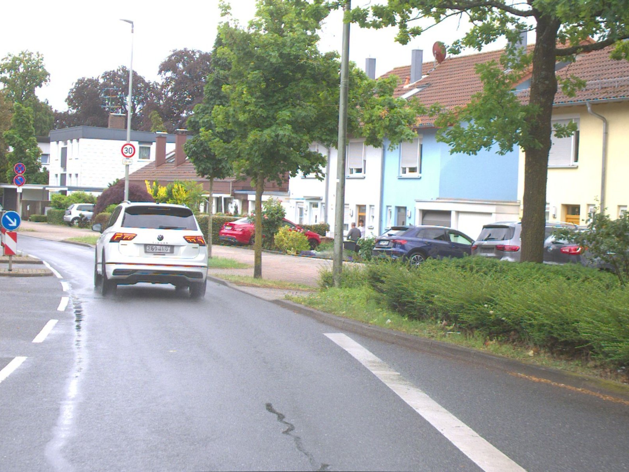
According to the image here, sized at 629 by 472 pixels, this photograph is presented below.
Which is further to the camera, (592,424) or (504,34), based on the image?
(504,34)

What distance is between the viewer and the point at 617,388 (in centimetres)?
1125

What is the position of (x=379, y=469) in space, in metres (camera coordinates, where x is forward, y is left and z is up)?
(7.94, -0.38, -1.36)

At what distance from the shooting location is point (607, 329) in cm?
1172

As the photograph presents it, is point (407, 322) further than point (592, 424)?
Yes

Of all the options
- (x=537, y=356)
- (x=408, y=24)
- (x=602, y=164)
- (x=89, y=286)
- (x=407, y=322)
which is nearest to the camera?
(x=537, y=356)

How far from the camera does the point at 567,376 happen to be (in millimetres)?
12028

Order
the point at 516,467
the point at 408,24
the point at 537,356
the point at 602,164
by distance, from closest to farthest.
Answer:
the point at 516,467 < the point at 537,356 < the point at 408,24 < the point at 602,164

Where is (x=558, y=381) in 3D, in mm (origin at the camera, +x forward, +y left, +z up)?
(12023, -2174, -1285)

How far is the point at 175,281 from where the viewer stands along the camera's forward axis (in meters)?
22.3

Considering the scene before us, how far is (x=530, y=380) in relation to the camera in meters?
12.3

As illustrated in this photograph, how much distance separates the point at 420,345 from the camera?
15.0m

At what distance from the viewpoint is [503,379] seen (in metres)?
12.4

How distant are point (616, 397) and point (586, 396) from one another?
244 mm

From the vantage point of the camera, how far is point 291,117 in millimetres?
29877

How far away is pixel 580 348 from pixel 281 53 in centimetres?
1812

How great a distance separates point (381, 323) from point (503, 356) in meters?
3.63

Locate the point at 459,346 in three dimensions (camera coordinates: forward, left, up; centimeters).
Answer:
(1415, -152, -115)

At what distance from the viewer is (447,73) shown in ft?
190

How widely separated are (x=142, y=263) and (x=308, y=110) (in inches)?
361

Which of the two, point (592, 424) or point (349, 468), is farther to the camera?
point (592, 424)

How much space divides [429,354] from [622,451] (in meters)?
5.71

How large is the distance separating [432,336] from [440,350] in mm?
906
